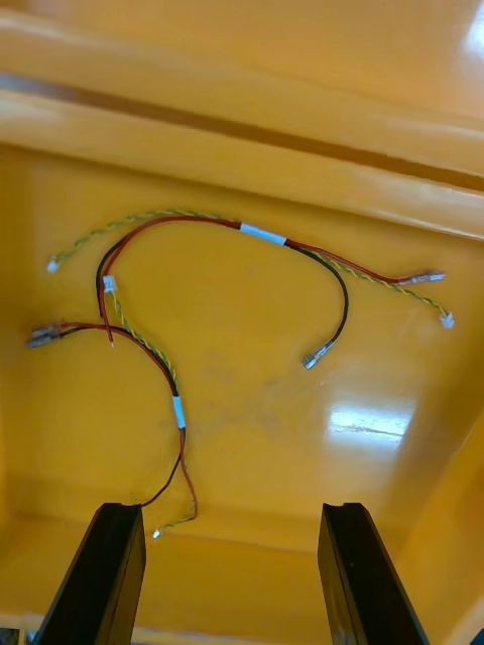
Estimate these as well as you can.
**Tell me the distance from the viewpoint to the point at (350, 32). [m] Answer in JSON.**
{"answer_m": 0.159}

**Which is the more faraway one, the point at (326, 98) or the point at (212, 260)? Answer in JSON.**
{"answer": "point at (212, 260)"}

**The point at (230, 112): less than 0.3 m from camera? Answer in JSON.**
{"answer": true}

**Can you tell how far the point at (184, 240) is from the camera (m)? Answer in JSON.**
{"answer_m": 0.199}

**Is the point at (457, 47) less than 0.3 m out from the lens? Answer in JSON.**
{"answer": true}

**The point at (350, 32) from the point at (230, 112), distance (m)? Answer in JSON.**
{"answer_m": 0.085}

